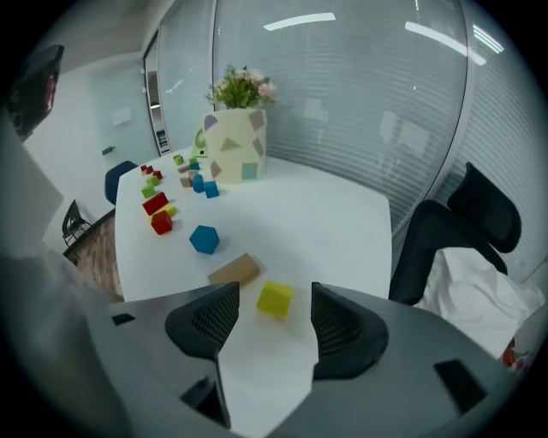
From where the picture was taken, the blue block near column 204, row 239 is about 17.1 cm away.
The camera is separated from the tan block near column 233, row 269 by 15.1 cm.
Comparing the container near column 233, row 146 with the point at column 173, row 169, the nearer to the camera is the container near column 233, row 146.
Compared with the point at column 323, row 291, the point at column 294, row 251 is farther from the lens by 11.8 cm.
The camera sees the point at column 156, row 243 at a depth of 18.6 cm.
